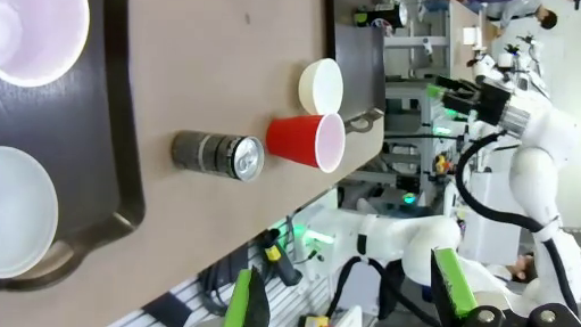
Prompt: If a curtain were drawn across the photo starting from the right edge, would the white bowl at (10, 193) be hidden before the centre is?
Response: No.

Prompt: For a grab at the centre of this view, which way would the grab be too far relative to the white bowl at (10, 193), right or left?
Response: Right.

